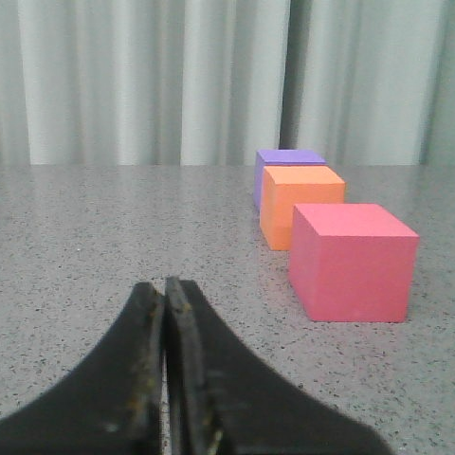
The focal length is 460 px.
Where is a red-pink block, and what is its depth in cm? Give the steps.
Pixel: (353, 250)
Opposite edges: (289, 261), (413, 263)
Span in pixels = √((413 − 289)² + (263 − 261)²) = 124 px
Actual span ≈ 8.2 cm
Distance = focal length × actual span ÷ span in pixels = 460 × 8.2 ÷ 124 = 30.4 cm
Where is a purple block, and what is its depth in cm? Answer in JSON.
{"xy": [266, 156], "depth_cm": 49.8}
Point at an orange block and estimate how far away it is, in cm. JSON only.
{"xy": [289, 185], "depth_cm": 39.1}
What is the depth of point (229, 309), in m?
0.318
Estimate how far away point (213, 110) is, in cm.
70.8
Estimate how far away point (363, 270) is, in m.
0.292
